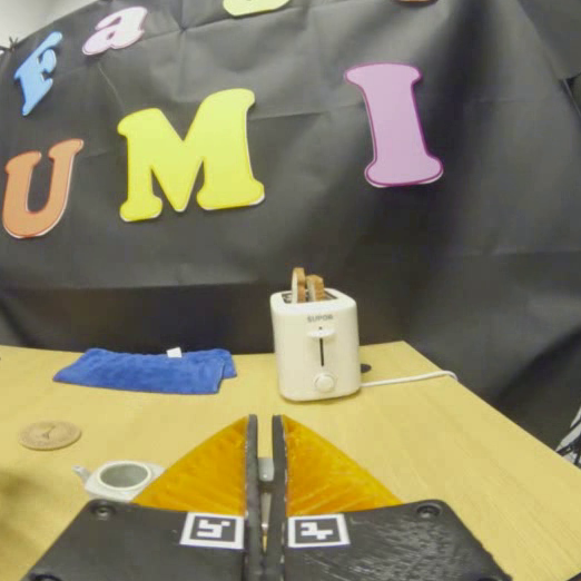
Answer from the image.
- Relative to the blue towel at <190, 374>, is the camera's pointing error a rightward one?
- yes
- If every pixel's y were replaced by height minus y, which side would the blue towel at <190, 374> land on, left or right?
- left
